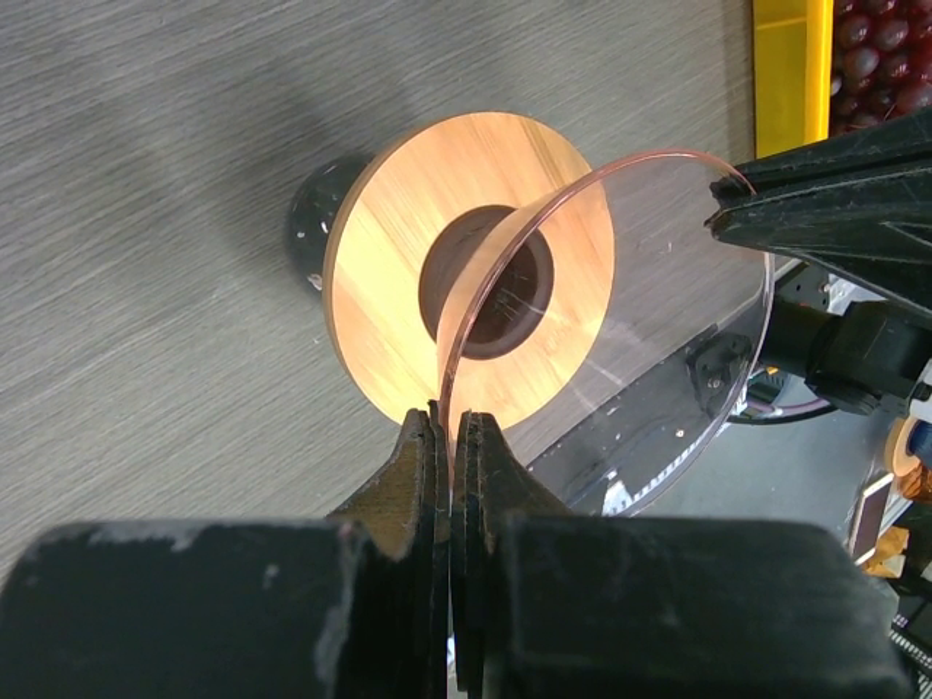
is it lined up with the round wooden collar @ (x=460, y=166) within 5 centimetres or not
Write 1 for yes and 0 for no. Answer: 1
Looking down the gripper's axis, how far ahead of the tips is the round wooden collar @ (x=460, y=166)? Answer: 8.6 centimetres
